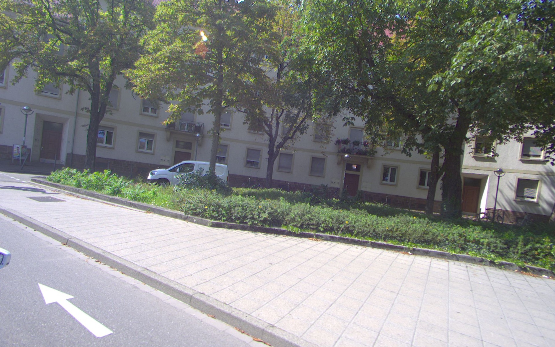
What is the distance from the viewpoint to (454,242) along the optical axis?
6.37 meters

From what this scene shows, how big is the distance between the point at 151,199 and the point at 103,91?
1499cm

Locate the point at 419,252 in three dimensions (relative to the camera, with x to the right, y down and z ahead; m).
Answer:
(3.01, 1.45, 6.10)

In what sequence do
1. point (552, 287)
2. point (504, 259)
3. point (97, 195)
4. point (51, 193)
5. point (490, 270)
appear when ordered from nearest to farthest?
1. point (552, 287)
2. point (490, 270)
3. point (504, 259)
4. point (97, 195)
5. point (51, 193)

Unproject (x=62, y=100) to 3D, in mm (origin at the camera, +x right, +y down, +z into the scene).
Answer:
(-16227, -5815, 21377)

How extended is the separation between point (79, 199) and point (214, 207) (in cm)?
526

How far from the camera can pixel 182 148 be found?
82.6ft

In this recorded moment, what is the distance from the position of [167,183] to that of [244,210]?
31.3ft

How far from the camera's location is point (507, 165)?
2201 centimetres

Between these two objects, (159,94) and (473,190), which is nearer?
(159,94)

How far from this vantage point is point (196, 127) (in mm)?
24463

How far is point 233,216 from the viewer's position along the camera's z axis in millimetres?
6799

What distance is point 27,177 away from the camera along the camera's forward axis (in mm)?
13787

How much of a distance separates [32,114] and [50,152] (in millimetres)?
2832

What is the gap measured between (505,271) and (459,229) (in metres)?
1.21

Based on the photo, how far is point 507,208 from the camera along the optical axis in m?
21.9

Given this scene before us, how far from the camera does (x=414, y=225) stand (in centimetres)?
693

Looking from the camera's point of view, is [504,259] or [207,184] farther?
[207,184]

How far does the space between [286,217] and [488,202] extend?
2239 centimetres

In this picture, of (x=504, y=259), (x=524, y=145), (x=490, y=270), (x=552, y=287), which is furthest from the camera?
(x=524, y=145)

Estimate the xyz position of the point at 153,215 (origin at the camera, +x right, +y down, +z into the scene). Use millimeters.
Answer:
(-3229, 859, 7372)

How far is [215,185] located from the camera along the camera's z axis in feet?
32.8

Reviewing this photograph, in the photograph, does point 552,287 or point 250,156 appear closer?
point 552,287
